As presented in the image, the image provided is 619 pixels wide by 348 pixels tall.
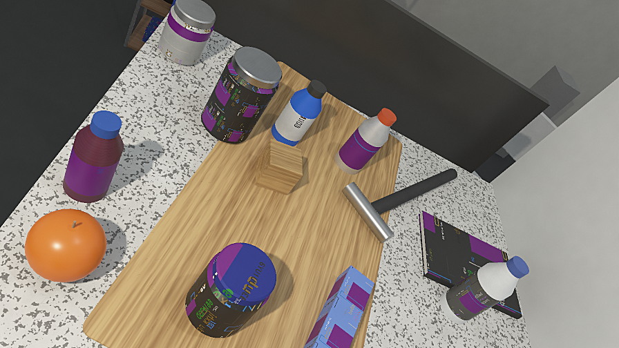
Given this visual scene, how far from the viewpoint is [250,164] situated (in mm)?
758

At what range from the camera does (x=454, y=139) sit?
1198 mm

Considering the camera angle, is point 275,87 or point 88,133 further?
point 275,87

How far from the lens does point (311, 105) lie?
776mm

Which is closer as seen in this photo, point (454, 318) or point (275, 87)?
point (275, 87)

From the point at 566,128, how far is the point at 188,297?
2.744 feet

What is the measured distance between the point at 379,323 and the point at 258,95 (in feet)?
1.216

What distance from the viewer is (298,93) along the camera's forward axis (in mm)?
784

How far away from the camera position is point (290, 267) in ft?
2.197

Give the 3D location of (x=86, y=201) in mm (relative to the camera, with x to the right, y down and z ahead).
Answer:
(-267, 34, 576)

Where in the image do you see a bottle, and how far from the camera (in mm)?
(365, 142), 820 mm

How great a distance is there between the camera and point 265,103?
2.343 ft

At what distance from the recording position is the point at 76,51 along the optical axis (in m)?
2.055

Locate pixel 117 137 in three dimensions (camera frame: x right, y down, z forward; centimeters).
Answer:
(-21.2, -4.0, 53.2)

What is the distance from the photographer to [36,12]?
2081 millimetres

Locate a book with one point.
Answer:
(459, 257)

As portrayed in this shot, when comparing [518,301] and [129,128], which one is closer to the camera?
[129,128]

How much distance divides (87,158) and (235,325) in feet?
0.800

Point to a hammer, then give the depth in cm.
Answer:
[391,201], 84.1 cm

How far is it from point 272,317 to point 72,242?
257 mm
